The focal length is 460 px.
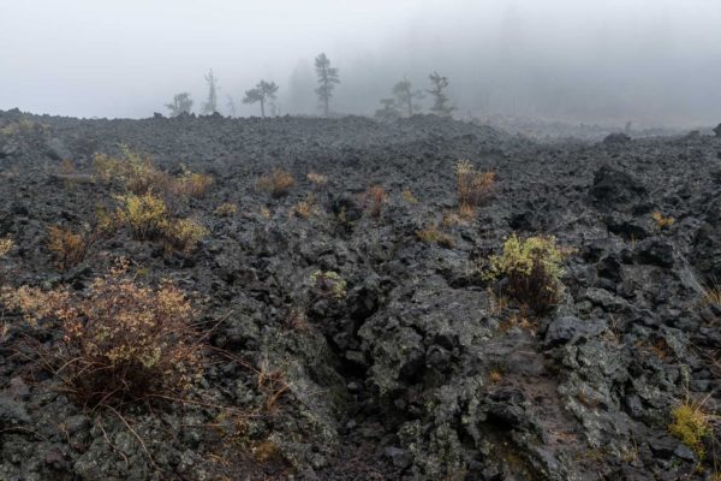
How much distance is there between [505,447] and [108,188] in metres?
9.60

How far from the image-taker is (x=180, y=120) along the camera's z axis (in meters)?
27.9

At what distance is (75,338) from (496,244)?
6558mm

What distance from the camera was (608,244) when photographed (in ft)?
25.0

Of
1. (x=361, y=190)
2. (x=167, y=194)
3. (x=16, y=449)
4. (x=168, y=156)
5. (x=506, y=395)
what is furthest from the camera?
(x=168, y=156)

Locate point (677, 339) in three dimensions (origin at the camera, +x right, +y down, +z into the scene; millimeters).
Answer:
(3510, 1099, 5145)

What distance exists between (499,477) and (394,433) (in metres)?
1.21

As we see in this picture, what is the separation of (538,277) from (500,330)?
38.4 inches

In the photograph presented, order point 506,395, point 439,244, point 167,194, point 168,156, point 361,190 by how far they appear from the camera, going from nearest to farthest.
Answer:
1. point 506,395
2. point 439,244
3. point 167,194
4. point 361,190
5. point 168,156

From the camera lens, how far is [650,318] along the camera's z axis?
215 inches

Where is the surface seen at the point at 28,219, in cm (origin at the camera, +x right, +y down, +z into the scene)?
(-512, -32, 715)

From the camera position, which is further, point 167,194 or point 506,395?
point 167,194

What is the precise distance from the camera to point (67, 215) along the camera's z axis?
781 cm

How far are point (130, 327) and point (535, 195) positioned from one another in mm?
9822

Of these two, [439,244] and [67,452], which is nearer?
[67,452]

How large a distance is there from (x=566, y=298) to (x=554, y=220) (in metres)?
3.94

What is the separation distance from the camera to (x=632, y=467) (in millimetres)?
3787

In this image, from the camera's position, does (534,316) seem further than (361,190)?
No

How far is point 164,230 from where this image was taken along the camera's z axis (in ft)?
23.9

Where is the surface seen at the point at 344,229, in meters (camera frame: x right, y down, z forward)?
(-0.35, -0.25, 10.09)

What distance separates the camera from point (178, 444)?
3826 millimetres

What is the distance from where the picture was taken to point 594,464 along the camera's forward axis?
3.83 meters

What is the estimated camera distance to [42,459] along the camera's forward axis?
3369mm
